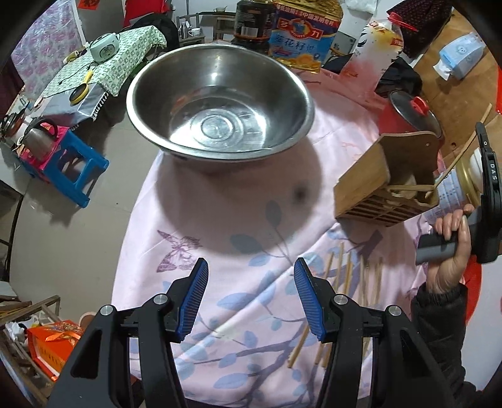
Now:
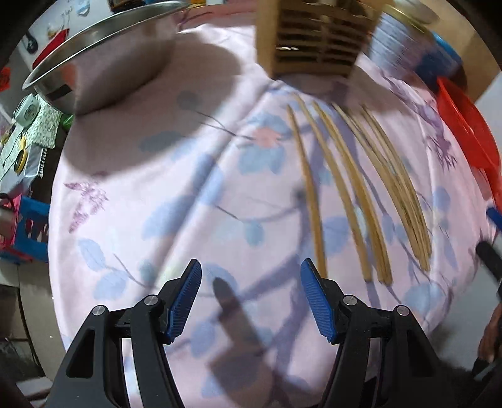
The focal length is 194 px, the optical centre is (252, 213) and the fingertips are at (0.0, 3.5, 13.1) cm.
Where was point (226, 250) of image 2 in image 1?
[259, 327]
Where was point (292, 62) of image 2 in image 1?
[354, 215]
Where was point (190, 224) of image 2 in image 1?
[247, 309]
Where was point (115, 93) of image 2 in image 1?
[218, 168]
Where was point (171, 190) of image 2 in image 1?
[244, 287]
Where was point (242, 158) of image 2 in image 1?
[289, 283]
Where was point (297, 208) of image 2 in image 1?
[302, 320]
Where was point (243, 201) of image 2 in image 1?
[279, 307]
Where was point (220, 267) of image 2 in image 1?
[252, 334]
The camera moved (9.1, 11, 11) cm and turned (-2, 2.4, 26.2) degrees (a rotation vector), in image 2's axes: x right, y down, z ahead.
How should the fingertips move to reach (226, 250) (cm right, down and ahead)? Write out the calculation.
In image 1: (259, 327)
Lens distortion: too large to triangulate
Depth by eye ≈ 14.2 cm
Right of the camera = (x − centre x) × depth ÷ focal length = (226 − 252) × 14.2 ÷ 194 = -1.9 cm
Down from the camera = (y − centre y) × depth ÷ focal length = (250 − 213) × 14.2 ÷ 194 = 2.7 cm
Offset = (right, down, depth) − fingertips = (-1.9, 2.7, 14.2) − (0.0, 3.5, 13.1) = (-1.9, -0.8, 1.1) cm
Between the fingers? maybe
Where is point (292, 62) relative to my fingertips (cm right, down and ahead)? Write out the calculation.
In image 1: (354, 215)
Lens distortion: too large to triangulate
Depth by eye ≈ 18.4 cm
Right of the camera ≈ 5.0 cm
Down from the camera ≈ -19.0 cm
Offset = (right, down, depth) − fingertips = (5.0, -19.0, 18.4) − (0.0, 3.5, 13.1) = (5.0, -22.5, 5.3) cm
Between the fingers? no
